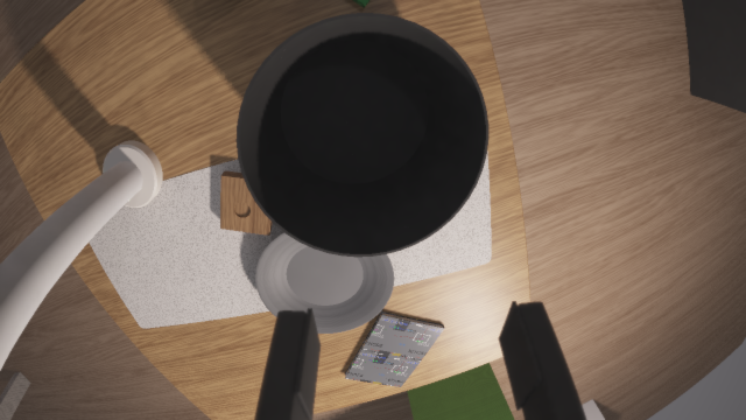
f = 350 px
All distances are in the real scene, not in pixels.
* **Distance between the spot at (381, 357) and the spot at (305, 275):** 22 centimetres
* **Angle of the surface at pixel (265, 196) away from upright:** 2 degrees
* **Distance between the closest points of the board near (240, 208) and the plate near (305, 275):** 1 centimetre
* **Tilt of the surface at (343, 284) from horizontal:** 0 degrees
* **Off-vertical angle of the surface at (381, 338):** 90 degrees
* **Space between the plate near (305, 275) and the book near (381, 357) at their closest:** 2 centimetres
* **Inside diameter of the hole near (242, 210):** 2 centimetres
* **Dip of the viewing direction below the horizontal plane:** 63 degrees
